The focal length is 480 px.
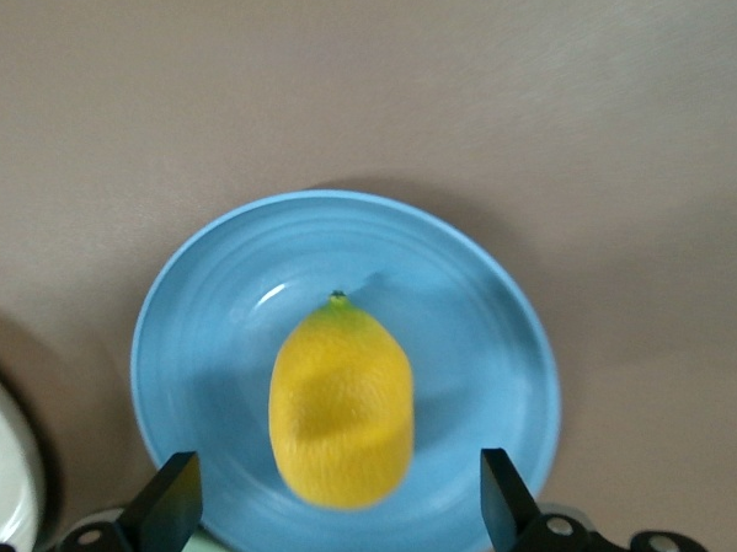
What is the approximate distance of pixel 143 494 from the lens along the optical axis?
0.398ft

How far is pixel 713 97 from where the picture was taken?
0.188 m

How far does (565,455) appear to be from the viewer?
0.771ft

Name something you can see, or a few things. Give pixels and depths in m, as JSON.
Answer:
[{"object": "lemon", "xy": [342, 406], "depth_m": 0.175}, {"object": "blue plate", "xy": [469, 306], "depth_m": 0.211}]

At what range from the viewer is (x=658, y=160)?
196mm

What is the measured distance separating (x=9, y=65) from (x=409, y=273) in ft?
0.722

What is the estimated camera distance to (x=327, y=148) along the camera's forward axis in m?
0.218

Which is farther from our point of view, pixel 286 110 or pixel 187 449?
pixel 187 449

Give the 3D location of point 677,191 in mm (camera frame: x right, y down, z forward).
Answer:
(130, -36, 198)

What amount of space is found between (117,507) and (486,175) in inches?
11.50

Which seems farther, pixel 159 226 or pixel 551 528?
pixel 159 226

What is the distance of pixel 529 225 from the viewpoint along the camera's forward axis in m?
0.211

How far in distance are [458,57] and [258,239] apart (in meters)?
0.117

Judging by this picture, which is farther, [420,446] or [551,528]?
[420,446]

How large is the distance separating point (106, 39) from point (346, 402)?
0.657 ft

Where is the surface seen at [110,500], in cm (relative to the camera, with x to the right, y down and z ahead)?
(-16.0, 14.0, 29.2)

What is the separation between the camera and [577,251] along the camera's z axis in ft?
0.691

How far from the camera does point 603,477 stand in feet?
0.769
